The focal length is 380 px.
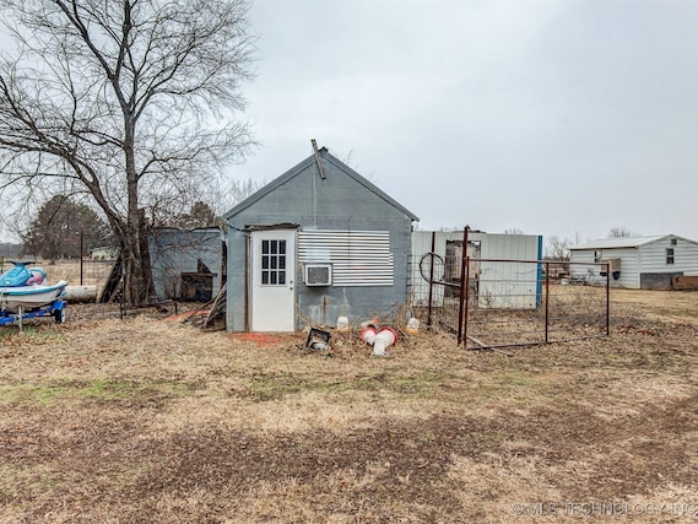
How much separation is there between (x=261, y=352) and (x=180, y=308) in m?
6.04

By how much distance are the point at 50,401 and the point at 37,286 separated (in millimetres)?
4683

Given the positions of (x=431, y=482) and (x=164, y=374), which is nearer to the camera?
(x=431, y=482)

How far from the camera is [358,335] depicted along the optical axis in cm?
667

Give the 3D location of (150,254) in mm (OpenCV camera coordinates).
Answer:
(-6277, -231, 11929)

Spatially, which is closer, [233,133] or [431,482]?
[431,482]

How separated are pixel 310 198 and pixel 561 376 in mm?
5248

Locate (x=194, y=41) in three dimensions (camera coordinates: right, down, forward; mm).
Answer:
(-4722, -6733, 11555)

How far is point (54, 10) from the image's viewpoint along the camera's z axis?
33.9 ft

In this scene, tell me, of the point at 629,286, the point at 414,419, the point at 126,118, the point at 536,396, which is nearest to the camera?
the point at 414,419

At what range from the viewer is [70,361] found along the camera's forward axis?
5493mm

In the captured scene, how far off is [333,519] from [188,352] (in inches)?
186

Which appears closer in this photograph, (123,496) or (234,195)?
(123,496)

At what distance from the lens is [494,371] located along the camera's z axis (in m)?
5.41

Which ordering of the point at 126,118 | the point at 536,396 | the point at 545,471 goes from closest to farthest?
the point at 545,471
the point at 536,396
the point at 126,118

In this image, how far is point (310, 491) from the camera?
7.95 ft

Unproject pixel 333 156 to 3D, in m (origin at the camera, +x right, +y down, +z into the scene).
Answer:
(-0.33, -2.14, 7.74)

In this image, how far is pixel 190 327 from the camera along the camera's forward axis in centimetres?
808

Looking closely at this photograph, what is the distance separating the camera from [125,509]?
7.16 ft

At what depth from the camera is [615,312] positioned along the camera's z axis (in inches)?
451

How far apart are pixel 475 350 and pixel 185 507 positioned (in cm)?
534

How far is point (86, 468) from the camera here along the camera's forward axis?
105 inches

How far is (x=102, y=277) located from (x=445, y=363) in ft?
50.2
